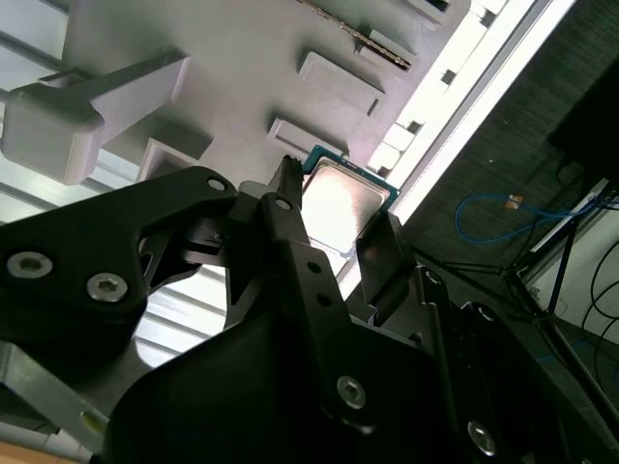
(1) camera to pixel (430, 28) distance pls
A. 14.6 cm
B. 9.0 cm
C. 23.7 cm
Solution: C
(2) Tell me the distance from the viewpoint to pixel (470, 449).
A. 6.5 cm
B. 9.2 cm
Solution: A
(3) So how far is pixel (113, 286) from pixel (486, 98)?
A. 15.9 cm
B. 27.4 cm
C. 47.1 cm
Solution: B
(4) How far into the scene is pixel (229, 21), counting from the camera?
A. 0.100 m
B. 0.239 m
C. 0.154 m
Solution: B
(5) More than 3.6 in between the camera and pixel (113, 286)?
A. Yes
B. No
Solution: B
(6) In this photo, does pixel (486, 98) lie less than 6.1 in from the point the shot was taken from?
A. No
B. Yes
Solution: A
